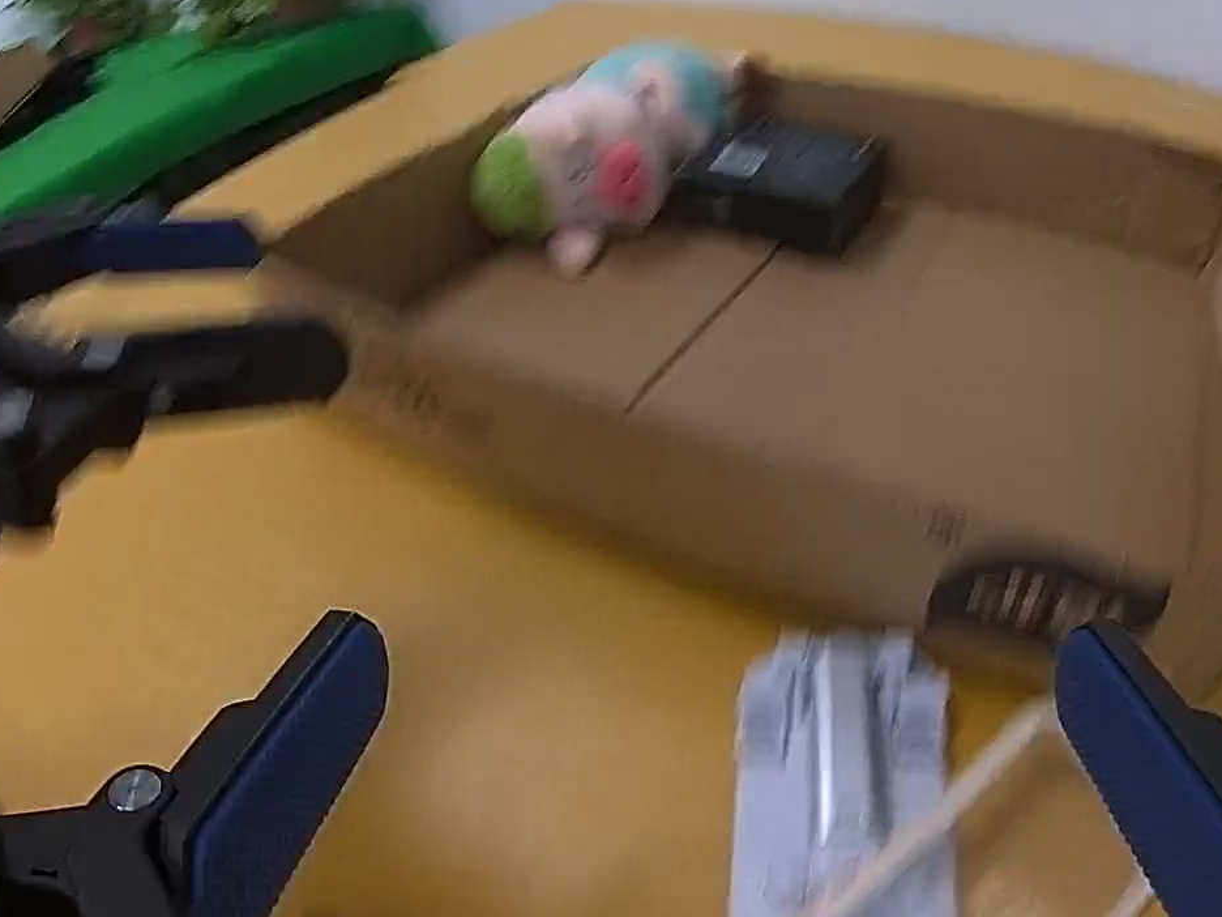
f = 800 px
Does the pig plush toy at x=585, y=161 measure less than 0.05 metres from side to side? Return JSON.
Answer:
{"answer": false}
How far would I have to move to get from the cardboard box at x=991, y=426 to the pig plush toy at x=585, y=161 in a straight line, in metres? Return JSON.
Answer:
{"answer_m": 0.290}
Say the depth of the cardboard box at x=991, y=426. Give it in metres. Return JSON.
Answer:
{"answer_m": 0.362}
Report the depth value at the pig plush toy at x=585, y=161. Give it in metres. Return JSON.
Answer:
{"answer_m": 0.483}
